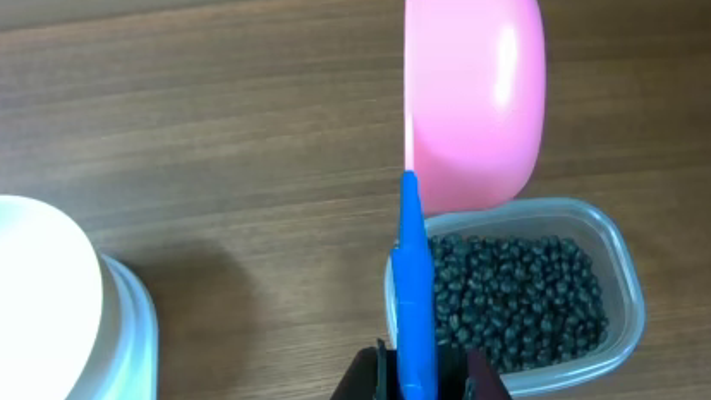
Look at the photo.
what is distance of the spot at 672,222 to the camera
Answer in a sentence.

The spot at 672,222 sits 16.7 in from the camera.

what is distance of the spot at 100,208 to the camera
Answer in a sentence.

The spot at 100,208 sits 19.3 in from the camera.

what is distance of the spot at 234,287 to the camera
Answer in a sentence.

The spot at 234,287 sits 17.7 in from the camera.

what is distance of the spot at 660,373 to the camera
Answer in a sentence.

The spot at 660,373 sits 15.1 in from the camera.

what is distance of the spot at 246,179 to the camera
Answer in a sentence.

The spot at 246,179 sits 19.1 in from the camera.

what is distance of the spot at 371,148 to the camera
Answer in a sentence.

The spot at 371,148 sits 19.1 in from the camera.

